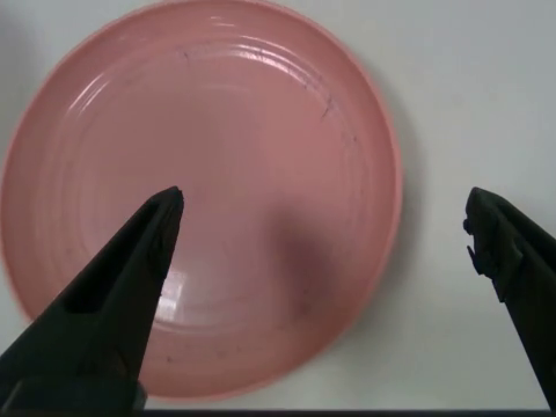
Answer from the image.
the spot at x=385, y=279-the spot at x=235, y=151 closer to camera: the spot at x=385, y=279
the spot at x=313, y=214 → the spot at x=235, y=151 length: 0.047 m
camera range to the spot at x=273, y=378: 0.143 m
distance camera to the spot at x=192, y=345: 0.161 m
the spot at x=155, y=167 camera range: 0.182 m
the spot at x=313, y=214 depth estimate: 0.162 m
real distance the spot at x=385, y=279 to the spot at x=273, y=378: 0.058 m
